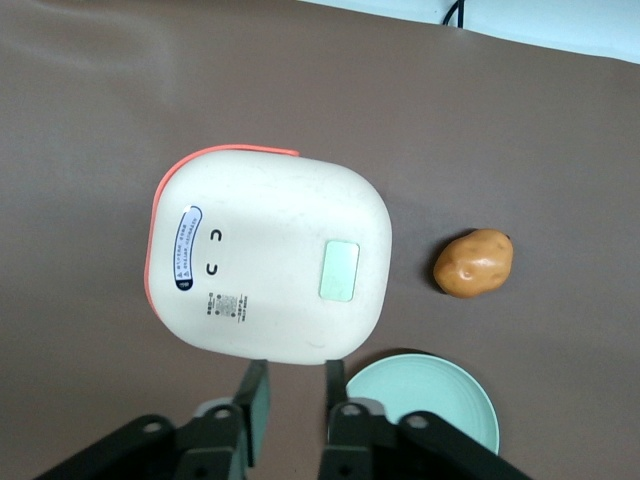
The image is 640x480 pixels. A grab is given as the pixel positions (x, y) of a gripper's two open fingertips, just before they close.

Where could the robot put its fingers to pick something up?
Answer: [[457, 228], [486, 298]]

